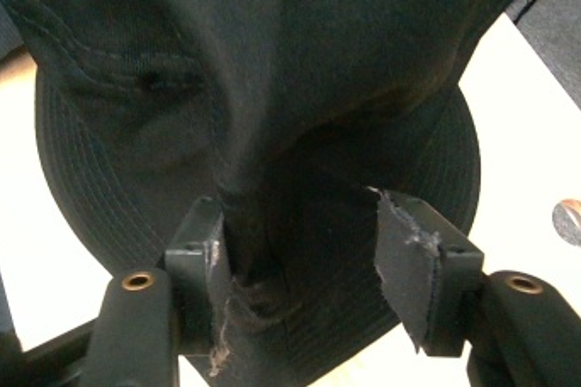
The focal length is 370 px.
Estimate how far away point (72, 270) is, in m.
0.327
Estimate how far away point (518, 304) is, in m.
0.063
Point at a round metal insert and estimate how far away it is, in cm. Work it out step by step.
Pixel: (576, 223)
Opposite edges: (576, 201), (576, 245)
Span in the image = 245 - 201 = 44 px
Physical span ≈ 4.6 cm
Depth = focal length × physical span / span in the image = 370 × 4.6 / 44 = 38.7 cm
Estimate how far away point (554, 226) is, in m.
0.366
